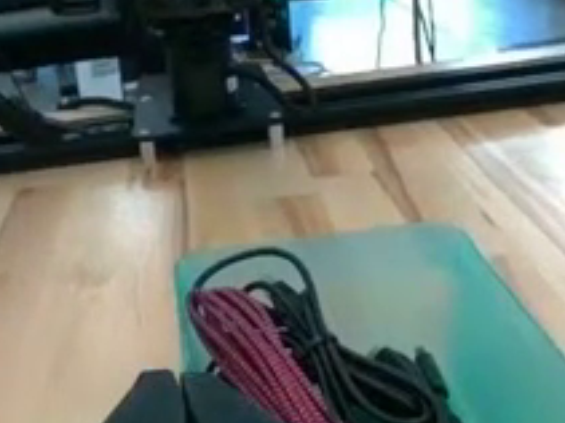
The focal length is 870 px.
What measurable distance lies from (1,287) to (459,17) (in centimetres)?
465.6

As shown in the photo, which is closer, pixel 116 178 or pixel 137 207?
pixel 137 207

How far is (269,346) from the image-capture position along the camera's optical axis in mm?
343

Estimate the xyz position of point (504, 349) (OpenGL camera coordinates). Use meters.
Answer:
(0.081, -0.053, -0.347)

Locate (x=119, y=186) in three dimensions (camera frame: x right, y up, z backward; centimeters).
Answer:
(-13.1, 2.0, -67.9)

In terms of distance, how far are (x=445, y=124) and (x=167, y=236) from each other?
0.915 ft

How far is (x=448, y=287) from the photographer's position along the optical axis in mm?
398

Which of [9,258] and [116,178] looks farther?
[116,178]

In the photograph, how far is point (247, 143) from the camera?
0.749 metres

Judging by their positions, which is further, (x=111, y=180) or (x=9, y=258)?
(x=111, y=180)

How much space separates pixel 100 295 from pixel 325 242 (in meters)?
0.169

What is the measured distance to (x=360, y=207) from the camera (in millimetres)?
604

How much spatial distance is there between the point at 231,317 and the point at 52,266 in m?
0.233

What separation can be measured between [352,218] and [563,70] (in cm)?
32.6

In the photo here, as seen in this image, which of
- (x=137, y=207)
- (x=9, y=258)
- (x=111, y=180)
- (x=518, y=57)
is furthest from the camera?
(x=518, y=57)

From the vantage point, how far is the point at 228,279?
1.286 feet

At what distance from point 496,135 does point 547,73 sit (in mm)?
129

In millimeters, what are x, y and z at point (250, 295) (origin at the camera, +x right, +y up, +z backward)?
(-15, -36, -373)

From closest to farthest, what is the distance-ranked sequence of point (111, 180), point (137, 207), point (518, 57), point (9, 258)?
point (9, 258)
point (137, 207)
point (111, 180)
point (518, 57)

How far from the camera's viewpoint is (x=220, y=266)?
390mm

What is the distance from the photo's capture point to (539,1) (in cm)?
519.7

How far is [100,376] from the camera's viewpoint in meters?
0.426

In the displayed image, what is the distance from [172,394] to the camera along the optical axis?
0.094 m
